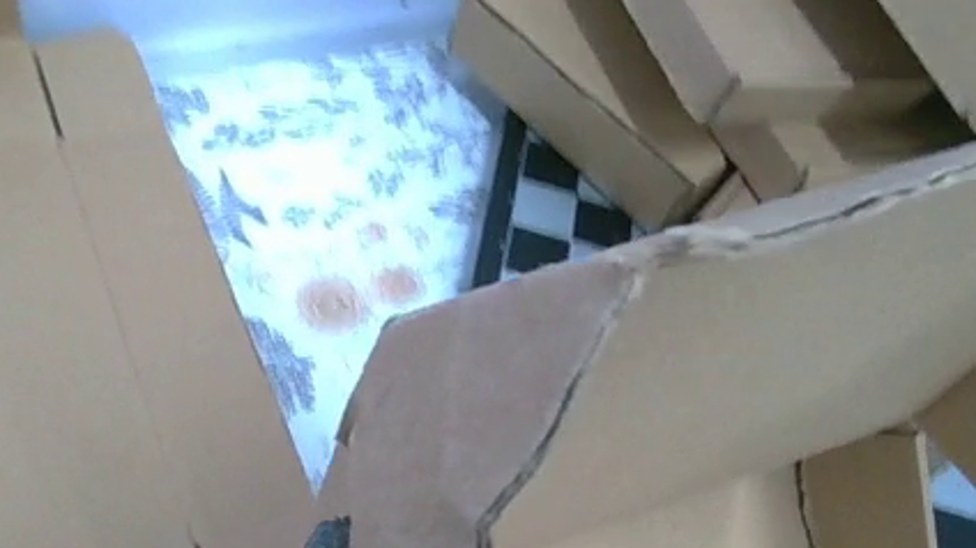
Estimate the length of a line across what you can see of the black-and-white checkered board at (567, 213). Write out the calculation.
Actual size ~ 8.7 cm
Edge pixels: (489, 198), (634, 226)
Size in the image = sqrt((634 - 489)**2 + (226 - 198)**2) = 148 px
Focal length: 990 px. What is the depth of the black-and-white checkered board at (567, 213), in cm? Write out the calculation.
Depth = focal length * actual size / size in the image = 990 * 8.7 / 148 = 58.2 cm
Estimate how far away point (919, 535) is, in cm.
36.0
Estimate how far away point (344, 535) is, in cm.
12.7
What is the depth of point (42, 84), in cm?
54.9
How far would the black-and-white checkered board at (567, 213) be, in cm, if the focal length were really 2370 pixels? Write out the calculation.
Depth = focal length * actual size / size in the image = 2370 * 8.7 / 148 = 139.3 cm
